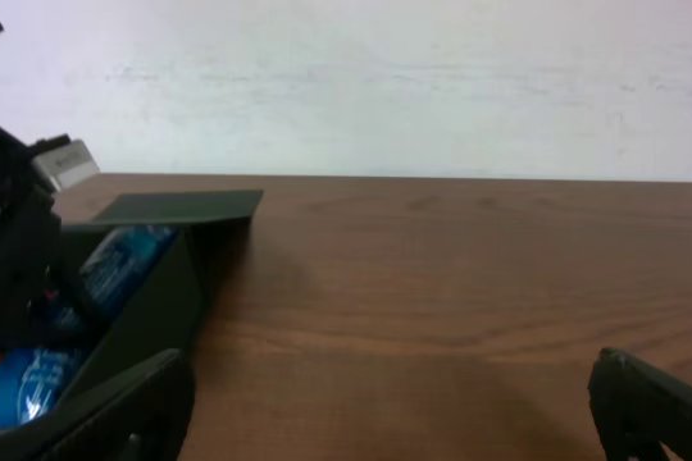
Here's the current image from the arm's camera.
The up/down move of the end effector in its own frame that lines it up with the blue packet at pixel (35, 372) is 8.7cm down.
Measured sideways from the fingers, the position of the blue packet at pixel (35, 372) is 18.5cm to the left.
